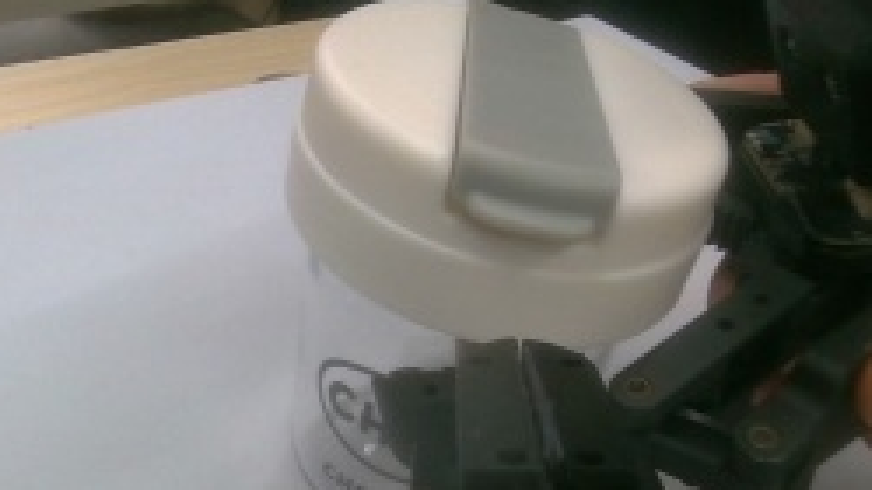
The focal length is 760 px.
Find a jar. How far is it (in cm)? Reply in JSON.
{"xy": [509, 155], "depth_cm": 11.0}
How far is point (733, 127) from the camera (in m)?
0.178
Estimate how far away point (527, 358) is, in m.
0.109
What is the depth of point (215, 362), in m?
0.235
